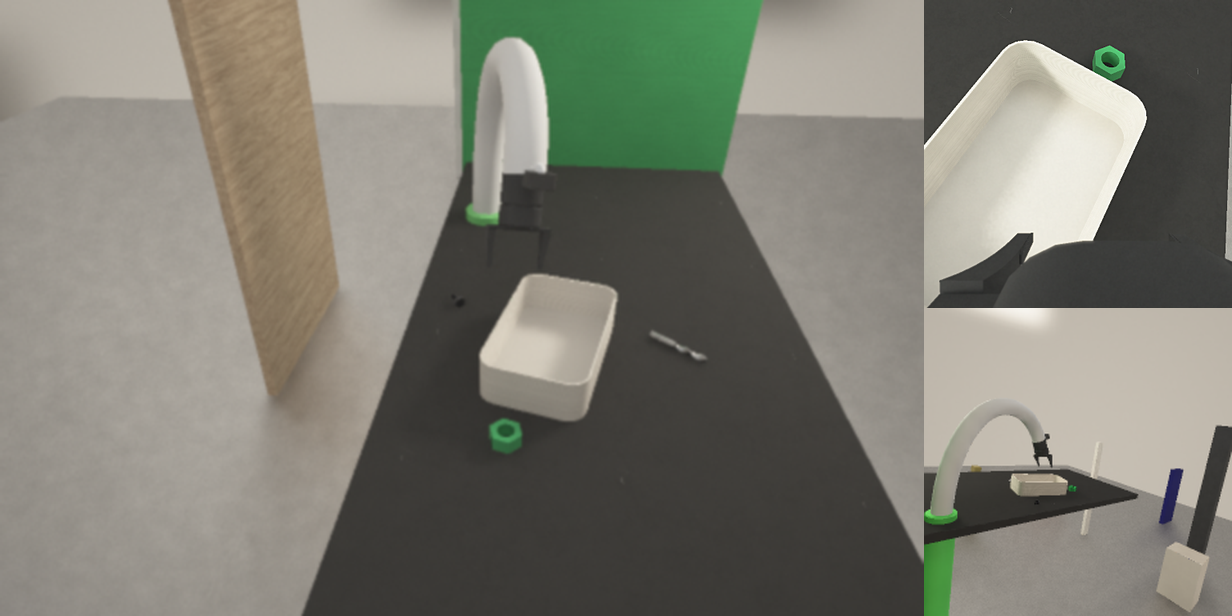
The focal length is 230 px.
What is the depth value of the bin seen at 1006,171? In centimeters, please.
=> Roughly 25.8 cm
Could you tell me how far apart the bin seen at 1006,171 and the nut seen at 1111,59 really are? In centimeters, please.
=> Roughly 19.9 cm
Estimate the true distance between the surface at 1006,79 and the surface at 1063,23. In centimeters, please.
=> Roughly 13.7 cm
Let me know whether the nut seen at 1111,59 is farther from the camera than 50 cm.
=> No
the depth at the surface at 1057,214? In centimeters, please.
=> Roughly 25.2 cm
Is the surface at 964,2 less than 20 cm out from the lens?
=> No
